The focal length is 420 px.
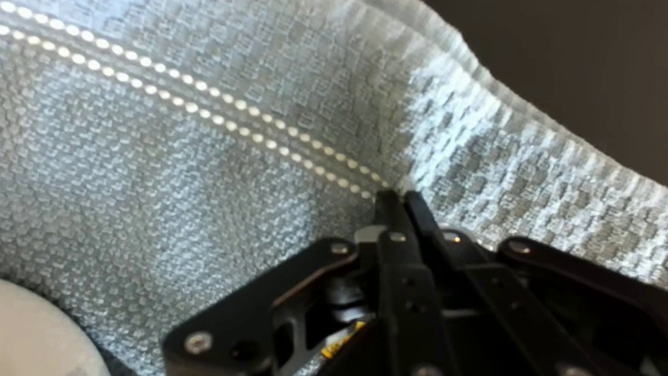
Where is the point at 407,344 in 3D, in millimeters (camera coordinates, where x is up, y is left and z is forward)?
(-28, -13, 77)

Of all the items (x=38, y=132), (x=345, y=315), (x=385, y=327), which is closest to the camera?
(x=385, y=327)

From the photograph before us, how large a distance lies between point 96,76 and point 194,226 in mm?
66

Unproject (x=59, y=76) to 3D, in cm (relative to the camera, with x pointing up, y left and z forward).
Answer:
(4.1, 10.1, 15.2)

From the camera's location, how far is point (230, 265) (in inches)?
6.58

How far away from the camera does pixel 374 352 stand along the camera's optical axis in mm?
85

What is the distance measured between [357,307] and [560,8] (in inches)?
5.73

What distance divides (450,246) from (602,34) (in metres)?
0.122

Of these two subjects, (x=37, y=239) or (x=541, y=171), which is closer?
(x=37, y=239)

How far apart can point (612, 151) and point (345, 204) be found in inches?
4.60

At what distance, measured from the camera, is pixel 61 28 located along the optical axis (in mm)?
150

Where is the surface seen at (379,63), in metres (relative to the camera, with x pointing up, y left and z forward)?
(0.046, -0.017, 0.154)

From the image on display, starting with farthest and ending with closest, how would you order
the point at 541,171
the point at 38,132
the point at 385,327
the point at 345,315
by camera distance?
the point at 541,171
the point at 38,132
the point at 345,315
the point at 385,327

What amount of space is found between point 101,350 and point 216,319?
4.00 inches

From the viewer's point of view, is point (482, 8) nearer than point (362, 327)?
No

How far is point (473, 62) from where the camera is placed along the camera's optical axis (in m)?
0.165

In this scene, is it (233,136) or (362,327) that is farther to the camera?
(233,136)

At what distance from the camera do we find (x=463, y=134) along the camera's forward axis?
0.166 metres

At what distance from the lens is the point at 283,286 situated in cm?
10.3

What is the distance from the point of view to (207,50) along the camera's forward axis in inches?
6.17

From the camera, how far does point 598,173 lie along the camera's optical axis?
0.178 m

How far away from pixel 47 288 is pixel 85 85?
0.077 m

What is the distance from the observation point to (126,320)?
6.33 inches
